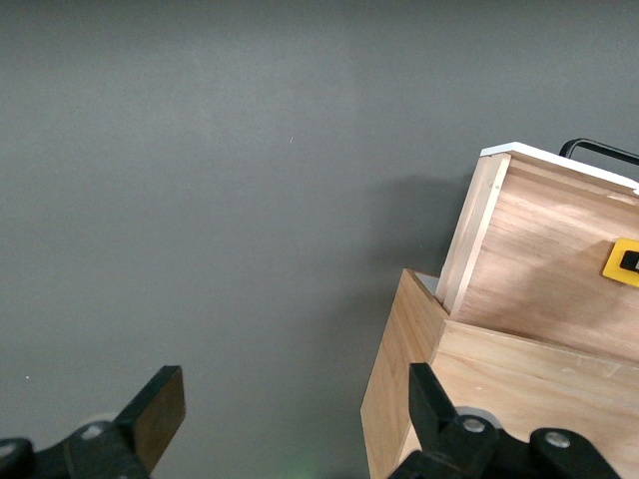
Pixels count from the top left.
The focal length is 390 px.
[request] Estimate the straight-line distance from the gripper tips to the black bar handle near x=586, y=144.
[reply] ~17.2 in
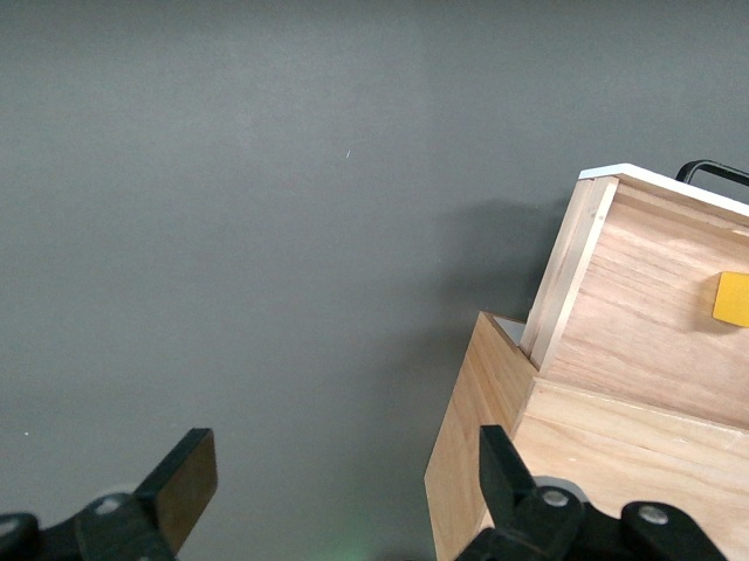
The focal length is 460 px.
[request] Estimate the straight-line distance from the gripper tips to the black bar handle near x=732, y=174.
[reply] ~17.6 in
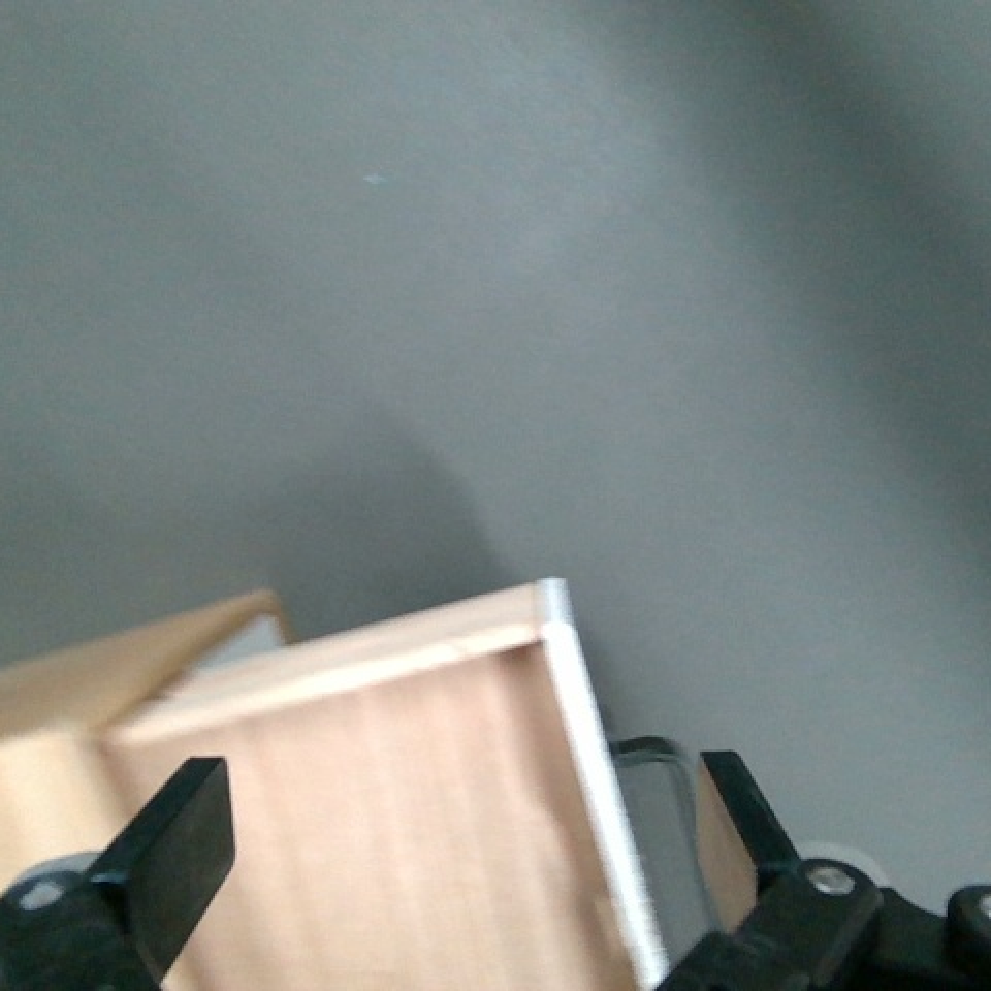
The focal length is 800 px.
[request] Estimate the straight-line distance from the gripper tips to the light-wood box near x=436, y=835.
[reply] ~10.1 in
